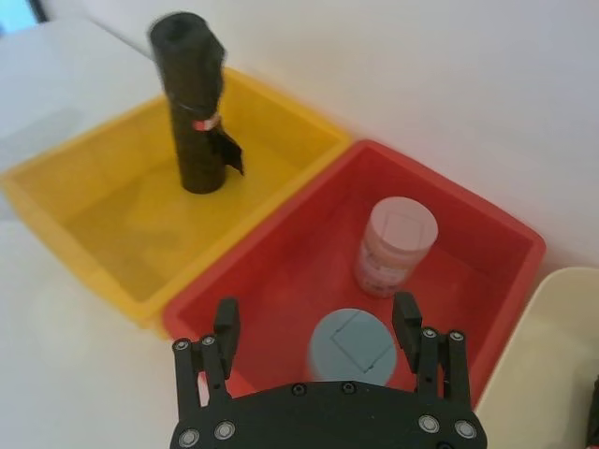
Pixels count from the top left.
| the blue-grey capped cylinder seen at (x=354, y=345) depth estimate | 21 cm |
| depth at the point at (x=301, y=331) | 30 cm |
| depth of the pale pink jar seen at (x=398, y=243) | 26 cm |
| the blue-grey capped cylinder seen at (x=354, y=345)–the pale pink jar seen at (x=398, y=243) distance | 8 cm |
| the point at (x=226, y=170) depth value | 37 cm |
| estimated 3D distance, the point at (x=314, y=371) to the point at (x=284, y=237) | 12 cm |
